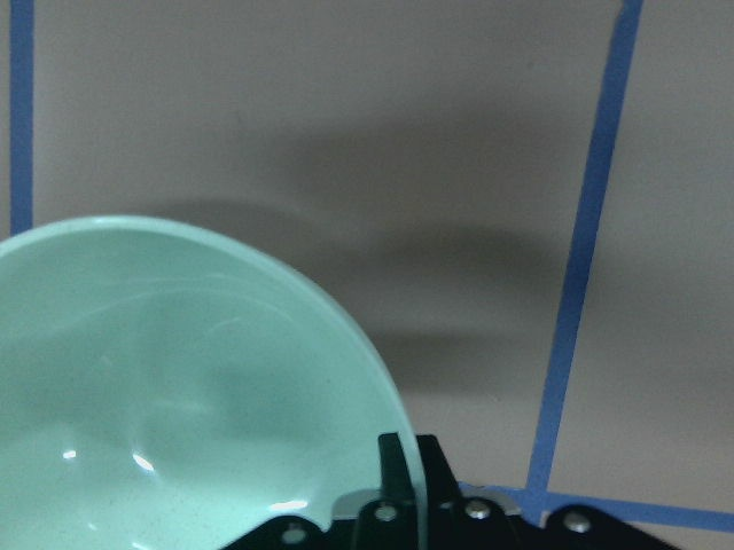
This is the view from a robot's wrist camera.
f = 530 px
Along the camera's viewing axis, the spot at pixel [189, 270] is 16.6 cm out.
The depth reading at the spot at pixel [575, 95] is 20.7 cm.
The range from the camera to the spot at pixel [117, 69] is 20.9 cm.
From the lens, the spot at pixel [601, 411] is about 23.0 cm away.
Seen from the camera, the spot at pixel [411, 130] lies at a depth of 21.1 cm.
